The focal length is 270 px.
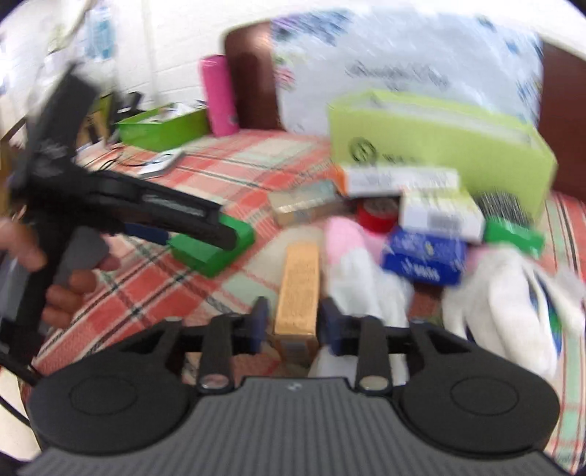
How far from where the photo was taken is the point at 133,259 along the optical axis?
25.0 centimetres

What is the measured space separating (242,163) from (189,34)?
517mm

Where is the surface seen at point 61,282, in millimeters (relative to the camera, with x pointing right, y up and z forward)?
(-145, -28, 122)

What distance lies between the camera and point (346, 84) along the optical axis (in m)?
0.424

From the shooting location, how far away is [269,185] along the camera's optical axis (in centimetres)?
34.4

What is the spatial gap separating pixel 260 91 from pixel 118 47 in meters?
0.839

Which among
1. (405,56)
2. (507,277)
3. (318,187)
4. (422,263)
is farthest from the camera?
(405,56)

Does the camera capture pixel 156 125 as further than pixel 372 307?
Yes

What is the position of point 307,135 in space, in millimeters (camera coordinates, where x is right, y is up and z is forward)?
(27, 199, 509)

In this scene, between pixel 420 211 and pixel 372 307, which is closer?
pixel 372 307

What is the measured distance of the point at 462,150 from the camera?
0.240 m

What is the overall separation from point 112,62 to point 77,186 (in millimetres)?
1243

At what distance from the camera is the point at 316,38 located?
15.61 inches

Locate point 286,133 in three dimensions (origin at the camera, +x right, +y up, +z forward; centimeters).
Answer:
(-1.4, 21.7, 54.2)

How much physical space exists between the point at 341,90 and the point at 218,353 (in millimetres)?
485

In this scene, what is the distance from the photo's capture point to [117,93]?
3.037 feet

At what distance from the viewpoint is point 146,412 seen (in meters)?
0.041

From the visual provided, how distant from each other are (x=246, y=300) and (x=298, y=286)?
3.20 inches

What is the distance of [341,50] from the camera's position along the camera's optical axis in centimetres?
38.8

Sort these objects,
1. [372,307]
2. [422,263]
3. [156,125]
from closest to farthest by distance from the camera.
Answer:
[372,307]
[422,263]
[156,125]

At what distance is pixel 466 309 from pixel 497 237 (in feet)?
0.306

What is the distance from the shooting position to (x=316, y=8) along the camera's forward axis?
0.372 metres

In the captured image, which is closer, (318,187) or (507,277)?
(507,277)
